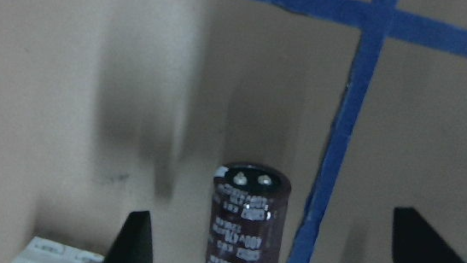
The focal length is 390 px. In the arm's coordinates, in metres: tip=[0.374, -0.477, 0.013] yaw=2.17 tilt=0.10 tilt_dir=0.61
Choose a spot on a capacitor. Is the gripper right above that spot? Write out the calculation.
Capacitor: at (248, 224)
Spot straight below the gripper: (268, 218)
Offset right in the picture ≈ -0.009 m
Offset up in the picture ≈ 0.008 m
Picture right, in the arm's axes = (cos(yaw), sin(yaw)) = (cos(2.17), sin(2.17)) = (-0.564, 0.826)
Picture up, in the arm's axes = (-sin(yaw), cos(yaw)) = (-0.826, -0.564)
Move = offset right * picture right + offset up * picture up = -0.009 * (-0.564, 0.826) + 0.008 * (-0.826, -0.564) = (-0.002, -0.012) m
New position = tip + move = (0.374, -0.477) + (-0.002, -0.012) = (0.372, -0.489) m
Length of the move = sqrt((-0.002)^2 + (-0.012)^2) = 0.012 m
Lined up (within 0.02 m)? 0.012 < 0.02, so yes
